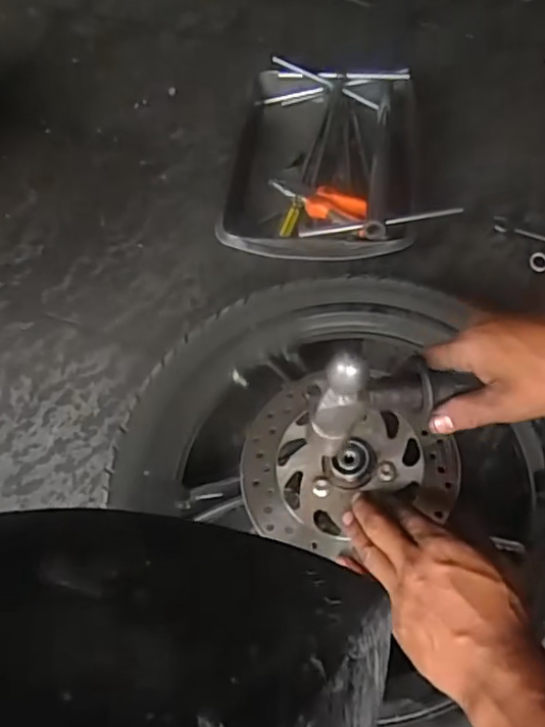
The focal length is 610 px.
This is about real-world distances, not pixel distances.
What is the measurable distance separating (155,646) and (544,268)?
705 mm

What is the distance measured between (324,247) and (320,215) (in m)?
0.054

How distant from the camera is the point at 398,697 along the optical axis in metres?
0.465

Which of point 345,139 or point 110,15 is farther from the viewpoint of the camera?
point 110,15

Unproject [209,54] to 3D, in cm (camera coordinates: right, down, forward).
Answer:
(-10.0, -49.8, 95.7)

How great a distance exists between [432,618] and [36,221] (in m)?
0.694

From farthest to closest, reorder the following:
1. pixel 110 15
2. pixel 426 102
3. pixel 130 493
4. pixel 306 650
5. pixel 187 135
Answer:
pixel 110 15
pixel 187 135
pixel 426 102
pixel 130 493
pixel 306 650

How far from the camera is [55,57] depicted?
102.3 cm

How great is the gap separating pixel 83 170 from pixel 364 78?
0.418 m

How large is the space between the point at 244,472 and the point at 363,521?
0.384ft

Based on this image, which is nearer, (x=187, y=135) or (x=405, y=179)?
(x=405, y=179)

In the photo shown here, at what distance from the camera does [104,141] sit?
908 mm

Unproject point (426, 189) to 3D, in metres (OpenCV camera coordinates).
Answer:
(0.193, -0.219, 0.737)

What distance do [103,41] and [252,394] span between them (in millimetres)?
729

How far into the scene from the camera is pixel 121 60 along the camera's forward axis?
3.204ft

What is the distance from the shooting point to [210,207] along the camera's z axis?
815 millimetres

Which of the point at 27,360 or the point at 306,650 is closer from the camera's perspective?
the point at 306,650

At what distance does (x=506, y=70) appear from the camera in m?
0.858

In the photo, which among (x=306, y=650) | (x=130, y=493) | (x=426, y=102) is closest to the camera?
(x=306, y=650)

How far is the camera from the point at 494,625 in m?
0.384

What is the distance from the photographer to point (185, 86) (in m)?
0.941

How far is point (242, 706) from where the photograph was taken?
3.50 inches

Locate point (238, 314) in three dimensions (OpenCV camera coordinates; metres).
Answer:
(-0.034, -0.052, 0.636)
